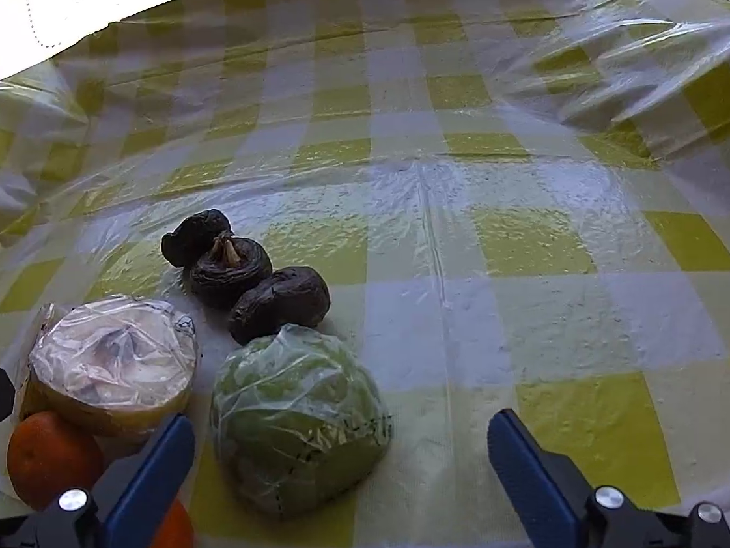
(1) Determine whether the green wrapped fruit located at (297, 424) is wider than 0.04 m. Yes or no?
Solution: Yes.
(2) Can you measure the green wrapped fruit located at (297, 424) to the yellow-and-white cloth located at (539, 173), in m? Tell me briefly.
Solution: Roughly 0.222 m.
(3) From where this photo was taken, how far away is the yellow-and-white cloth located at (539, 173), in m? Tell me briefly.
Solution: About 0.229 m.
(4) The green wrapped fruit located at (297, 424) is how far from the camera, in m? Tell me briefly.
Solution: Around 0.106 m.
